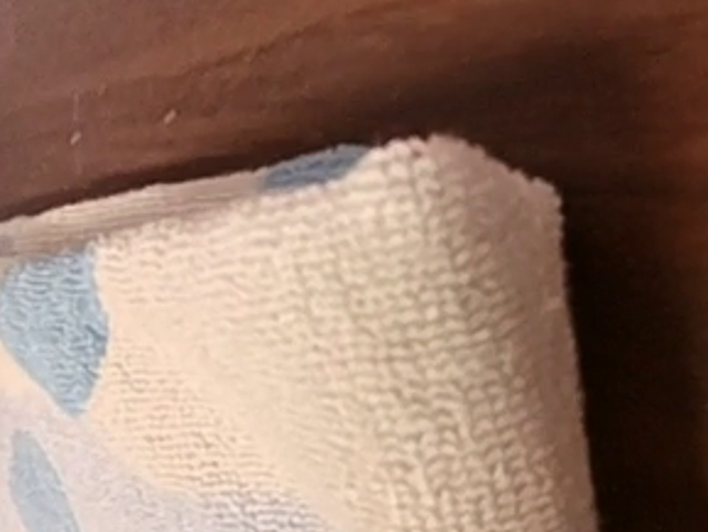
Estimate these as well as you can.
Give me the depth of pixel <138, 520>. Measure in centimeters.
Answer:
14.4
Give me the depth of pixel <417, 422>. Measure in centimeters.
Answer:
7.2
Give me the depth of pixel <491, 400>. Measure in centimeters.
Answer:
6.9
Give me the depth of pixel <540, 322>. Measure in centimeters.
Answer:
7.2
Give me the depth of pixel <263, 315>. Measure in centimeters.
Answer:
8.6
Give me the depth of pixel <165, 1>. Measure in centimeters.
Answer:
14.2
